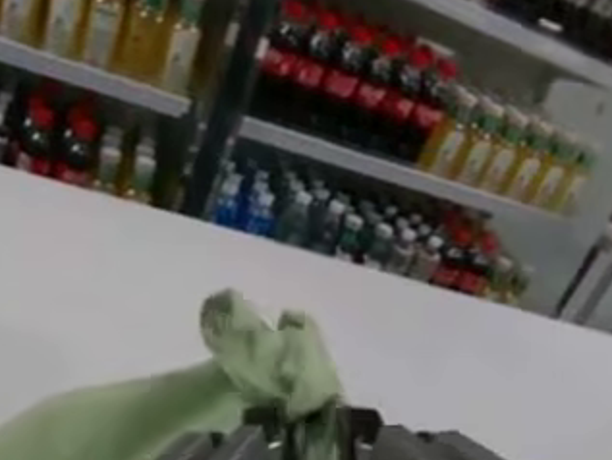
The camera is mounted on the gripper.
In the real scene, the surface at x=354, y=64 and the surface at x=518, y=172 are separated by 0.49 metres, point to point.
In the real scene, the surface at x=58, y=306 and the surface at x=18, y=74 are separated by 1.13 metres, point to point.
In the real scene, the surface at x=512, y=126 and the surface at x=562, y=298 are separated by 0.47 metres, point to point.
The surface at x=562, y=298 lies at roughly 1.63 metres from the camera.
